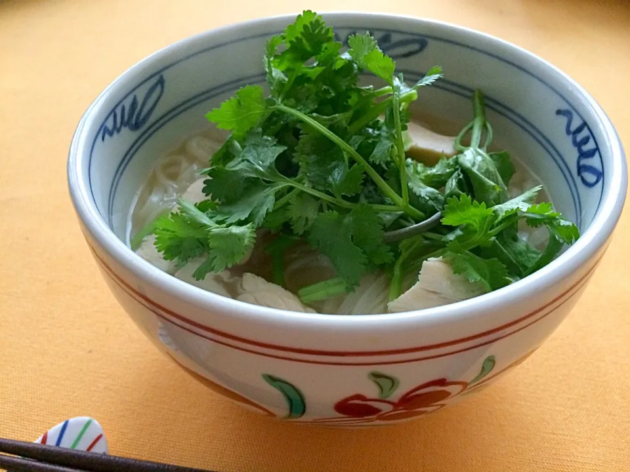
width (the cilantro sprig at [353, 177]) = 0.080 m.
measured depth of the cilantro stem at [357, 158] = 0.272 m.
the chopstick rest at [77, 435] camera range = 0.282 m.
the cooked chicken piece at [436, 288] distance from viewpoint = 0.254 m.
